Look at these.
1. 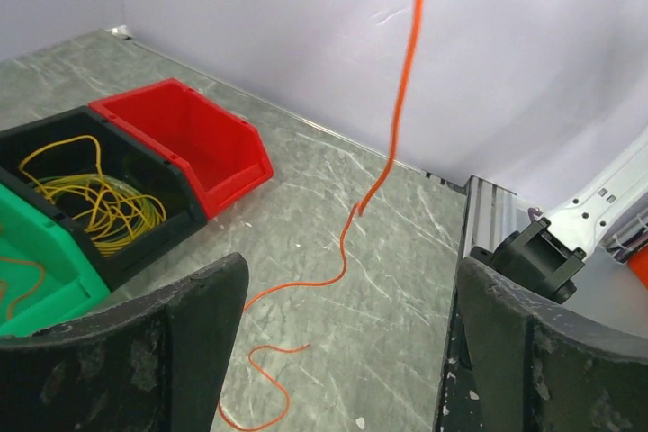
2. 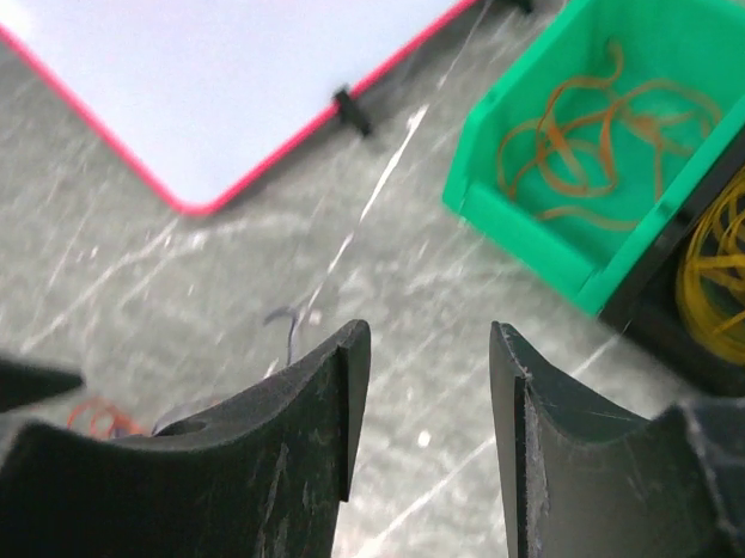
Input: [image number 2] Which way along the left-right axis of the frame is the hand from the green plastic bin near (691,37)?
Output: left
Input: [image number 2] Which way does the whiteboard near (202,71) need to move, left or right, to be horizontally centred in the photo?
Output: right
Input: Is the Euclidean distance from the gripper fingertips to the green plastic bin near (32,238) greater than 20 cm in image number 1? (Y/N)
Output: Y
